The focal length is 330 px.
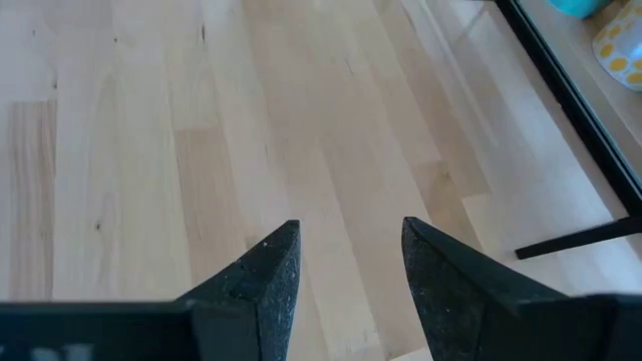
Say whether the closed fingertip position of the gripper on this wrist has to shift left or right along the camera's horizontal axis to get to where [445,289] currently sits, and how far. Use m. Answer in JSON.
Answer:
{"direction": "right", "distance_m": 0.019}

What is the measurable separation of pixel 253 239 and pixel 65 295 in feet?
0.466

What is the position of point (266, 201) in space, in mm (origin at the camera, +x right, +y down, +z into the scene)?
(-51, 18, 305)

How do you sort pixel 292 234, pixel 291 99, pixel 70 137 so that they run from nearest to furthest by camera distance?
pixel 292 234 < pixel 70 137 < pixel 291 99

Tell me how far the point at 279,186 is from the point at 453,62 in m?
0.319

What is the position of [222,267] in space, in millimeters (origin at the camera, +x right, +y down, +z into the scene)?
(-82, 71, 272)

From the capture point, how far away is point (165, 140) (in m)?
0.304

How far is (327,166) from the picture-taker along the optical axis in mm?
336

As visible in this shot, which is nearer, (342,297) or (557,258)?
(342,297)

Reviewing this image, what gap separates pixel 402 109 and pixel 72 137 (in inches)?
13.42

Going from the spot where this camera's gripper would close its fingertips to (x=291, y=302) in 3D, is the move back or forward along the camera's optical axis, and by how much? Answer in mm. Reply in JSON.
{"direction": "back", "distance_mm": 21}

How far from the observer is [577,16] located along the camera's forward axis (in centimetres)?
28.8

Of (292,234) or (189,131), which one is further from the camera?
(189,131)

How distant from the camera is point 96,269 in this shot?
0.816 feet

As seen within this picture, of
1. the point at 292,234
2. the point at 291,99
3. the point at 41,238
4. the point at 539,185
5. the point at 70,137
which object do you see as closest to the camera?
the point at 292,234

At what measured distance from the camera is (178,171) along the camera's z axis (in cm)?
29.5

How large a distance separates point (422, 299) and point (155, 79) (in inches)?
13.27

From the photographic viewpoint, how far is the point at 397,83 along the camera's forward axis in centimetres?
41.1

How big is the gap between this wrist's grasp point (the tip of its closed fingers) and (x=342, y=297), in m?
0.196

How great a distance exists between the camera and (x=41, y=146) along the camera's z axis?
0.902ft

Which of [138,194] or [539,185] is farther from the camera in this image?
[539,185]

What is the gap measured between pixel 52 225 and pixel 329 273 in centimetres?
22.7

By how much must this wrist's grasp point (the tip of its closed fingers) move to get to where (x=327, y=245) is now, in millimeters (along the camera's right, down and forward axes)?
(-4, 40, 193)

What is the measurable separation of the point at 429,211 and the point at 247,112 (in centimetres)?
21.8

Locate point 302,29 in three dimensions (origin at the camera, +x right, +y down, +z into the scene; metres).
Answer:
(-0.023, -0.192, 0.409)

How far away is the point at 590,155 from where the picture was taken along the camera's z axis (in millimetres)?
448

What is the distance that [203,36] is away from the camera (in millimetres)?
365
